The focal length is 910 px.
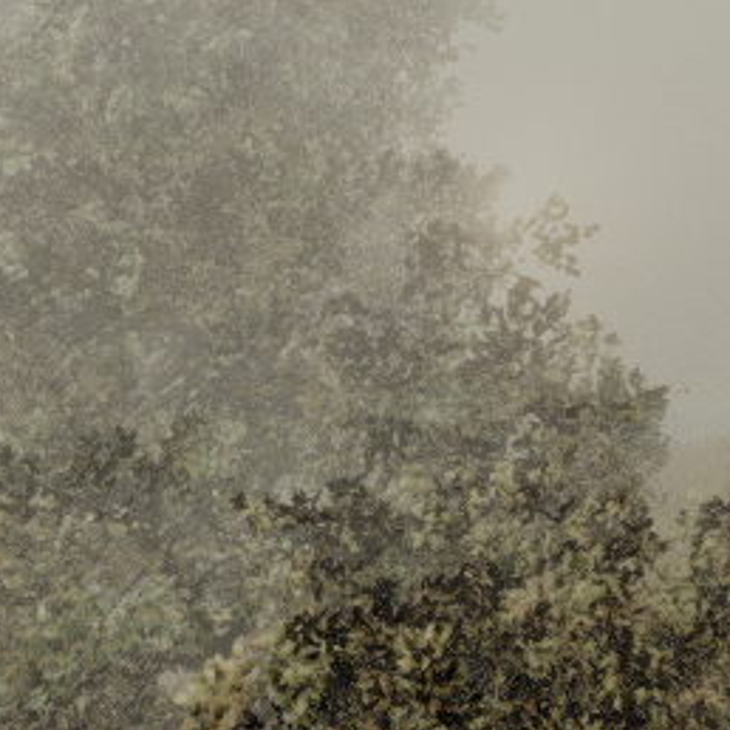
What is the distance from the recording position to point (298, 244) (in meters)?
10.6

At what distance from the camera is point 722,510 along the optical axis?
10.6m

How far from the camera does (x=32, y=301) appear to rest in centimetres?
1035

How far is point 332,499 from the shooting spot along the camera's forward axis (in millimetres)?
11121

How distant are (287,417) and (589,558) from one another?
8504mm

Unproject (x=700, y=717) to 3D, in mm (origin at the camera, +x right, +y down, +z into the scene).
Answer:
(4205, 4319, 11268)

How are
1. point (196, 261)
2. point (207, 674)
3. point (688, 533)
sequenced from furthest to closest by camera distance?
point (688, 533) → point (196, 261) → point (207, 674)

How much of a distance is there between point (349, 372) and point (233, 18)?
171 inches

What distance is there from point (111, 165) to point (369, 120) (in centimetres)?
451

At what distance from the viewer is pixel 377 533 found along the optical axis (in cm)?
1017

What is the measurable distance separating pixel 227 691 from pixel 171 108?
249 inches

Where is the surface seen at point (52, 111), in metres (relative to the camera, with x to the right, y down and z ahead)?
(-2.94, -2.48, 9.03)

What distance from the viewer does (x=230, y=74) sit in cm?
950

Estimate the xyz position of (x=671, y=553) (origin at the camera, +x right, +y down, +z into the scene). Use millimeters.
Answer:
(7184, 4290, 20751)

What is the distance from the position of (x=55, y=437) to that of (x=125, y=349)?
132cm

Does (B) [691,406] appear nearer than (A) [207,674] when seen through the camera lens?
No

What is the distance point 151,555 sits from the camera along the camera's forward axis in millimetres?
8093

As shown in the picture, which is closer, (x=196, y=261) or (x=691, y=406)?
(x=196, y=261)

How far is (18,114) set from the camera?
9.63m

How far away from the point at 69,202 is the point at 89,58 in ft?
5.77

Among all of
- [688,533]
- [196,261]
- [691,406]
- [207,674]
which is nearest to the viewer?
[207,674]

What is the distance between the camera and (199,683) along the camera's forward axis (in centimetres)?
469

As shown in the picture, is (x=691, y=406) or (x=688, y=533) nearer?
(x=688, y=533)
